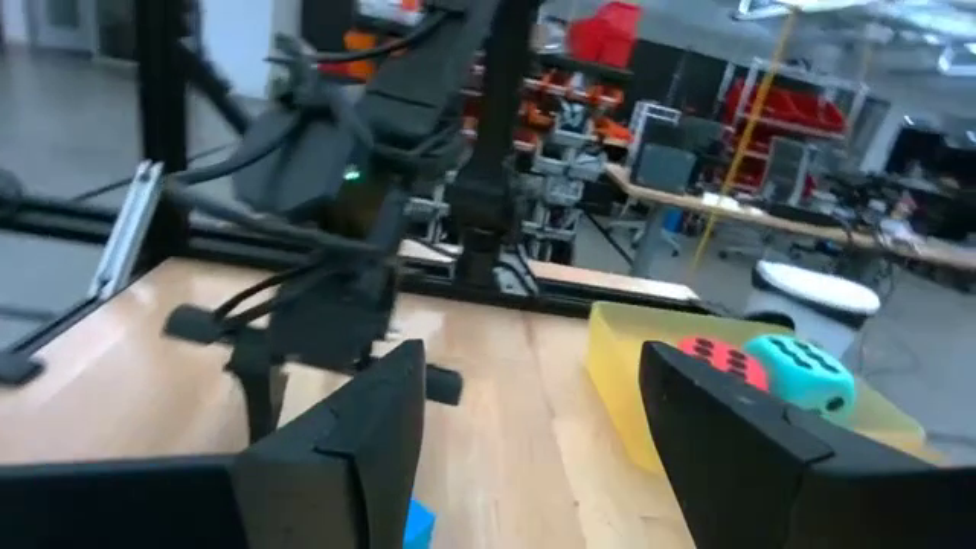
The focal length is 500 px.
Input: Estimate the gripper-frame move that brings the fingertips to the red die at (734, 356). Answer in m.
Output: right: 0.205 meters / down: 0.164 meters / forward: 0.291 meters
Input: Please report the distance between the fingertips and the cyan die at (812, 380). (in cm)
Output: 42.9 centimeters
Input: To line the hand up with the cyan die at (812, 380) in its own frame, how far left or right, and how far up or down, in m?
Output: right: 0.271 meters / down: 0.181 meters
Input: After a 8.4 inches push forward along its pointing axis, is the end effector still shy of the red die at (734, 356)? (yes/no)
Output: yes
